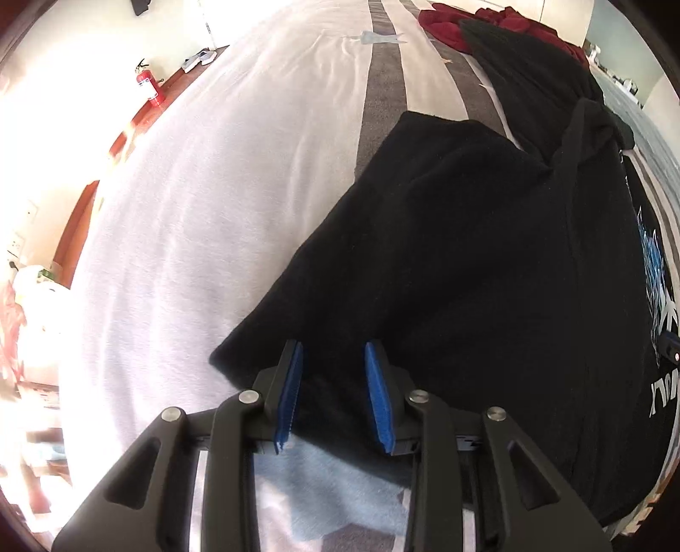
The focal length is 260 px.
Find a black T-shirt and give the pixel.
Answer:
(446, 254)

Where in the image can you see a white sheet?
[212,191]

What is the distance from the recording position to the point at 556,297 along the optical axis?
0.130 m

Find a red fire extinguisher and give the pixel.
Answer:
[148, 85]
